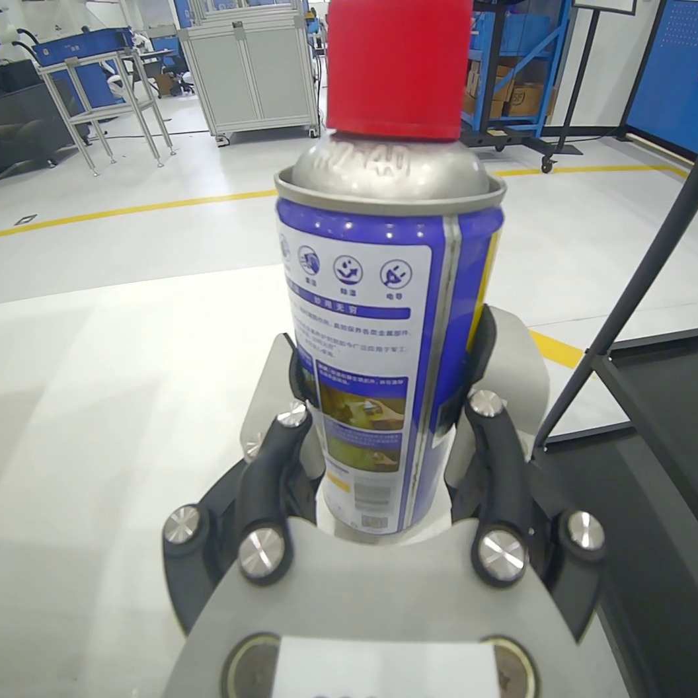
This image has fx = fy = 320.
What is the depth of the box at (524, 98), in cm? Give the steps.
Real size: about 23.4 cm
Opposite edges: (521, 115), (528, 83)
Apparent size = sqrt((528 - 521)^2 + (115 - 83)^2) = 33 px
Depth = focal length * real size / apparent size = 320 * 23.4 / 33 = 226.9 cm
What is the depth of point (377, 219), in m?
0.068
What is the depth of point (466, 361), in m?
0.103
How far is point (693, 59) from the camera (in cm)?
184.1
